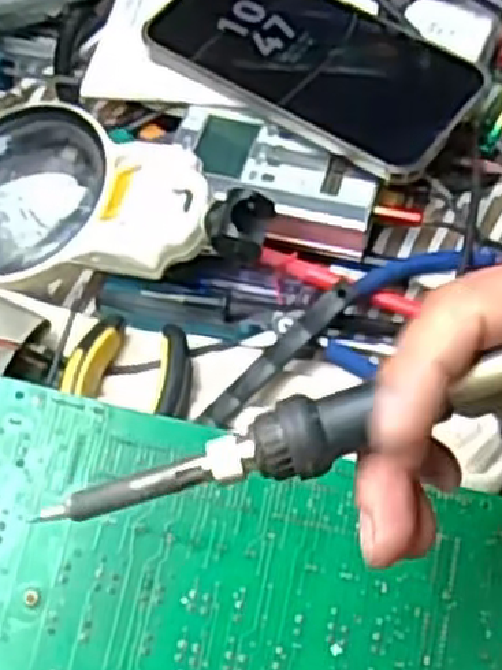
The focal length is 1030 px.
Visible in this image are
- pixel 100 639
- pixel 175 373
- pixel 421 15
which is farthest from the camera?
pixel 421 15

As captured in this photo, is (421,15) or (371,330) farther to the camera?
(421,15)

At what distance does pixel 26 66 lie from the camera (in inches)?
23.29

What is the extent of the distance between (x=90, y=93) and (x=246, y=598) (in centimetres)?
27.9

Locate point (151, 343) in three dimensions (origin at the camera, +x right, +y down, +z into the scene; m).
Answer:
(-0.045, 0.005, 0.474)

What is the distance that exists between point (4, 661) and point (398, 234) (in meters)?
0.276

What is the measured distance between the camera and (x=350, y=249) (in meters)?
0.491

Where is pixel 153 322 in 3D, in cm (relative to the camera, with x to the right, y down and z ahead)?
(-4.5, -0.5, 48.4)

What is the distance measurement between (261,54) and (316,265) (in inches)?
4.39

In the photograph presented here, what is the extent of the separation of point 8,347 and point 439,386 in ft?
0.777

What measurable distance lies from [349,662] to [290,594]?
0.034 metres

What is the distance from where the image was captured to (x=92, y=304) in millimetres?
503

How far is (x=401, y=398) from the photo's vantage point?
262mm

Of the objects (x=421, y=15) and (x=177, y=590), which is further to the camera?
(x=421, y=15)

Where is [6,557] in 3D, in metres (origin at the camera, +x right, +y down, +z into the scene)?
(-0.091, 0.082, 0.379)

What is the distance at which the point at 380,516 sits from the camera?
278 millimetres

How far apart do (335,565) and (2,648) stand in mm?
128

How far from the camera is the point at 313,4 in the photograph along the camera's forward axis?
0.536 m

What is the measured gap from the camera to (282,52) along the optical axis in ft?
1.704

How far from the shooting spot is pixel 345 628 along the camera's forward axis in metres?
0.385

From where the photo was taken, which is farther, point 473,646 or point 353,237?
point 353,237

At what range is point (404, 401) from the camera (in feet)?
0.859

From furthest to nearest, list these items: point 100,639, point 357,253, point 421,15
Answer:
1. point 421,15
2. point 357,253
3. point 100,639
